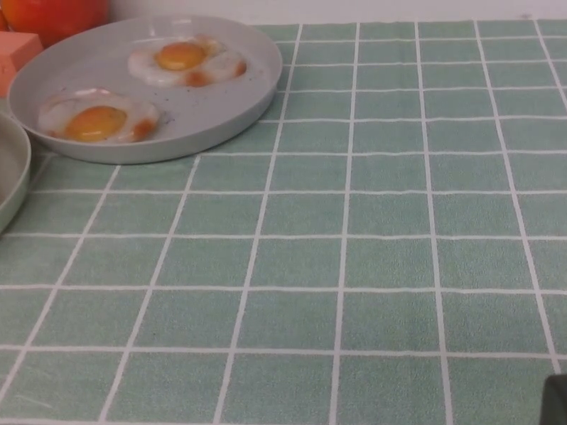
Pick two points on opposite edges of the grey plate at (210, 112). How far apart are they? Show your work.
Physical size ≈ 18.8 cm
Opposite edges: (9, 105), (280, 75)
Size in pixels = √((280 - 9)² + (105 - 75)²) = 273 px
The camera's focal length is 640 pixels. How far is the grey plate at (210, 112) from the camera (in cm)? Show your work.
Depth = focal length × physical size / size in pixels = 640 × 18.8 / 273 = 44.1 cm
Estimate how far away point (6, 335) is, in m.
0.32
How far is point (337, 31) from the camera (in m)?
0.55
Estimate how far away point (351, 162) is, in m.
0.41
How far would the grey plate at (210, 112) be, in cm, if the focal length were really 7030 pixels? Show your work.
Depth = focal length × physical size / size in pixels = 7030 × 18.8 / 273 = 484.1 cm
